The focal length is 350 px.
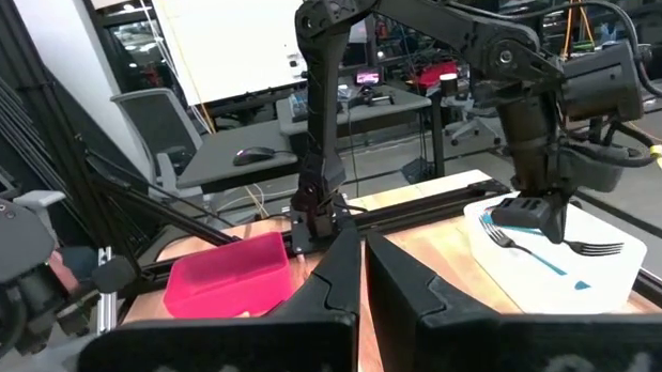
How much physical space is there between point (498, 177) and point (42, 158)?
10.936 ft

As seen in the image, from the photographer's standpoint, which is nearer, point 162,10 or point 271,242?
point 271,242

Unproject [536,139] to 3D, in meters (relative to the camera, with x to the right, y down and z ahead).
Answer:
(0.232, -0.053, 0.384)

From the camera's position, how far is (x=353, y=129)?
102.5 centimetres

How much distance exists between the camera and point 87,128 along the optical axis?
8.789ft

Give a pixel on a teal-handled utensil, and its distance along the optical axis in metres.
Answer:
(506, 241), 0.498 metres

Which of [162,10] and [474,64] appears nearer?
[474,64]

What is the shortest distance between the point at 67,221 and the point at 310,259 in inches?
87.94

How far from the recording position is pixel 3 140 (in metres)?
2.238

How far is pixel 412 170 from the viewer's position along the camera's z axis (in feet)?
9.762

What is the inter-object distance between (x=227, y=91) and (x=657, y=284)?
3.293m

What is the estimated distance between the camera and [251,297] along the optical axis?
1.698 ft

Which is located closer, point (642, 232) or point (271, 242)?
point (271, 242)

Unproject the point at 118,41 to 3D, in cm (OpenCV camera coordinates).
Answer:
(-198.2, -135.0, 321.5)

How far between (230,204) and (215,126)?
0.914 meters

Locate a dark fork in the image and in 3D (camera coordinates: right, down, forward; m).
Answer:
(593, 247), at (0.325, 0.076, 0.420)

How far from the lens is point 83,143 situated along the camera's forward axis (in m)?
0.540

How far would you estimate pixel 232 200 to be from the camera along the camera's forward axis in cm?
301.4

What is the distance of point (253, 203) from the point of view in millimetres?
2966
